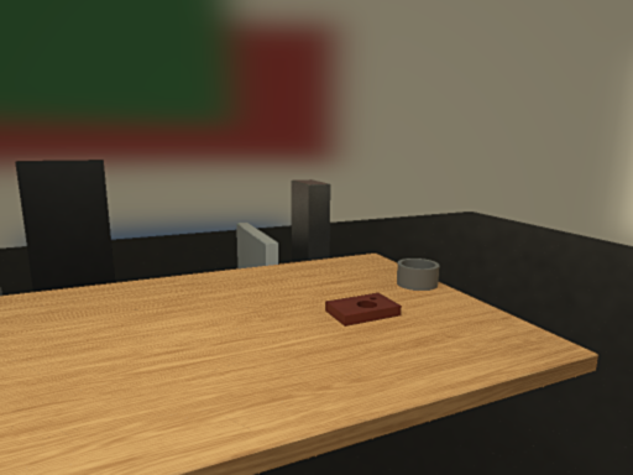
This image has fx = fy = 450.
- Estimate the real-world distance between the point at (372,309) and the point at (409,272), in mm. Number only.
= 198
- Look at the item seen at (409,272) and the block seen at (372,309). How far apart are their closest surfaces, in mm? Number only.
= 108
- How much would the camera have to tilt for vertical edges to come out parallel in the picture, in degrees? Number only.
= 13
